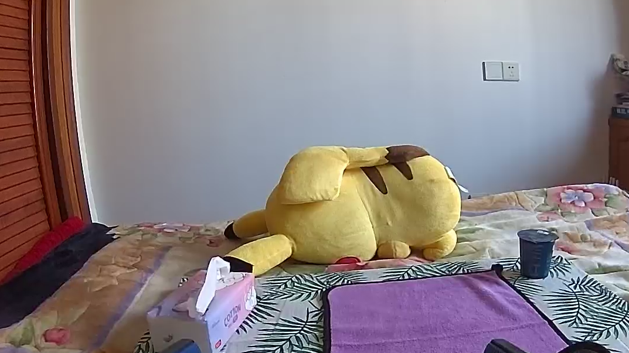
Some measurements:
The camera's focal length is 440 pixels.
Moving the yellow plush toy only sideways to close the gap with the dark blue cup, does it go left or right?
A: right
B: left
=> A
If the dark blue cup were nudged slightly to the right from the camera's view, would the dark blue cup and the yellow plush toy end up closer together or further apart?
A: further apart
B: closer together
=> A
